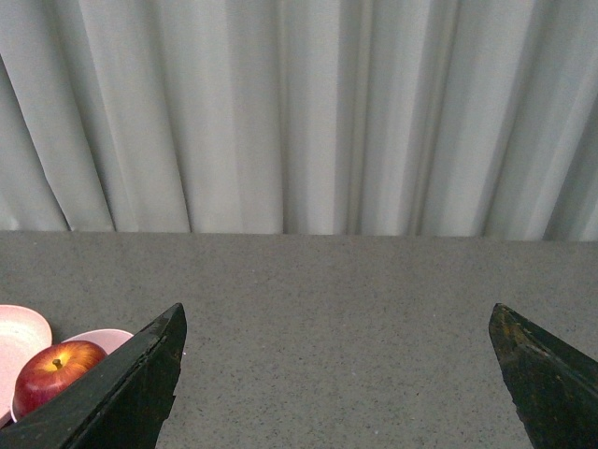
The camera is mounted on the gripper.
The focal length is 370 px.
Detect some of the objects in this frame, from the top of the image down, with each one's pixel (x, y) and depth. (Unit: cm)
- white curtain: [368, 117]; 62.4 cm
- pink plate: [24, 332]; 47.4 cm
- red apple: [53, 369]; 32.4 cm

